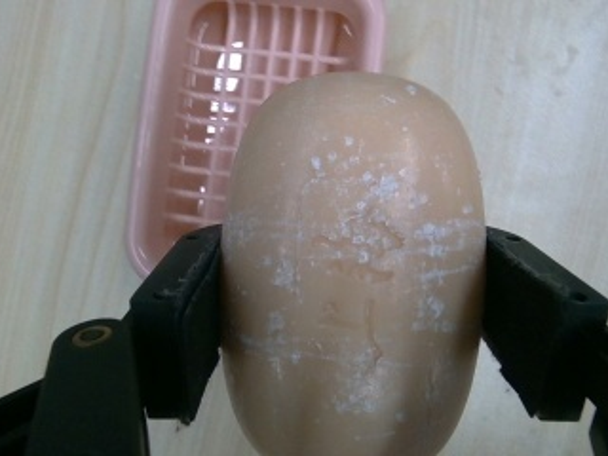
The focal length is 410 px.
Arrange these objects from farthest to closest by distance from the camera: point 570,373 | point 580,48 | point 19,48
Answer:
point 19,48 → point 580,48 → point 570,373

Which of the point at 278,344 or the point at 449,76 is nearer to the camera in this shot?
the point at 278,344

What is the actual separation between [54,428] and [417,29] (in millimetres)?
180

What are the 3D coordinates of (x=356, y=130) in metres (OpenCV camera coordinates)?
(0.010, -0.018, 0.075)

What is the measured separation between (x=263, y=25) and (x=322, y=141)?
10.7 centimetres

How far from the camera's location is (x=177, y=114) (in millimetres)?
160

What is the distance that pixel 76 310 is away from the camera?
18.8 cm

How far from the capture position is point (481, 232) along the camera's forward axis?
3.26 inches

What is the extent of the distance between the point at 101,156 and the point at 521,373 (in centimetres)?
18.1

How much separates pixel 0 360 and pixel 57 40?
14.8 centimetres

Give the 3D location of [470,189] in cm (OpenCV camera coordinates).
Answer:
(3.3, -0.8, 8.1)

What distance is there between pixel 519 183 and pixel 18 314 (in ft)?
0.753

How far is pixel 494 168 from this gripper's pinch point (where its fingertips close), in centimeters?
9.4

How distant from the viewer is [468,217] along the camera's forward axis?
3.13 inches

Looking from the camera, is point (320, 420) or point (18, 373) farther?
point (18, 373)

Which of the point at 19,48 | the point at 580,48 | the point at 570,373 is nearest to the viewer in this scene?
the point at 570,373

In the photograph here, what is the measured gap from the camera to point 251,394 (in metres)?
0.080

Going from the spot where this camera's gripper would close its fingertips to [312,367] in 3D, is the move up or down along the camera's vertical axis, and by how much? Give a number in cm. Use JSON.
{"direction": "down", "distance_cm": 1.8}

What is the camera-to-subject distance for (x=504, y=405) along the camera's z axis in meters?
0.171

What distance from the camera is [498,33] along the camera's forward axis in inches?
6.65

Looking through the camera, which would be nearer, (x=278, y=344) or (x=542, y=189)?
(x=278, y=344)

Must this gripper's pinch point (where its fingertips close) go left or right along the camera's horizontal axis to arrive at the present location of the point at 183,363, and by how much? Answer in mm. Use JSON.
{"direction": "left", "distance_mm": 32}

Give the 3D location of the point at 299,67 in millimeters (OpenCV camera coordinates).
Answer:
(-2, -63, 162)

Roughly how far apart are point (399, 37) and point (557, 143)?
0.259ft

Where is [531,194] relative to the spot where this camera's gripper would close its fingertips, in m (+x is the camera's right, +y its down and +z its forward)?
(0.083, -0.021, 0.055)

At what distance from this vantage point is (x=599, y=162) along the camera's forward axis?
0.166 meters

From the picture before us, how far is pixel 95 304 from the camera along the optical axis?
187mm
